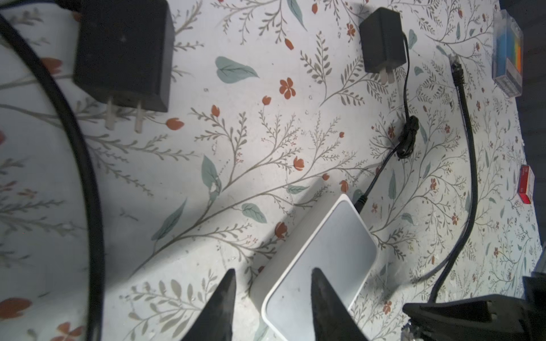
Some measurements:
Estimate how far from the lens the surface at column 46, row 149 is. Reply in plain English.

Maybe 3.8 inches.

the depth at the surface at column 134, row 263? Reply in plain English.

Estimated at 4.4 inches.

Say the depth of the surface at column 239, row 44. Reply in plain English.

About 5.7 inches.

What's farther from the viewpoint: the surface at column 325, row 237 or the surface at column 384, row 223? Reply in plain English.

Probably the surface at column 384, row 223.

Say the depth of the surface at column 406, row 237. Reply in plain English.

About 9.0 inches.

